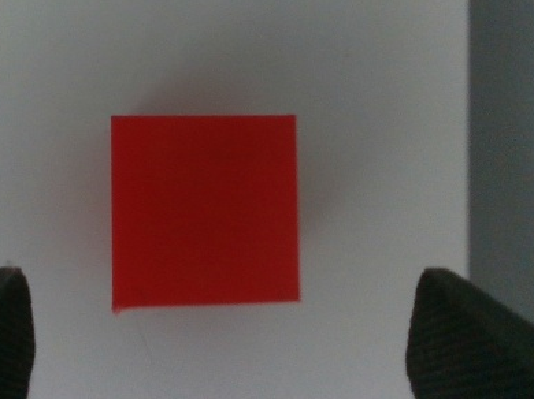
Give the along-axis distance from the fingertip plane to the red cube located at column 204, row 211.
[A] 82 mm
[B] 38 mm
[B] 38 mm
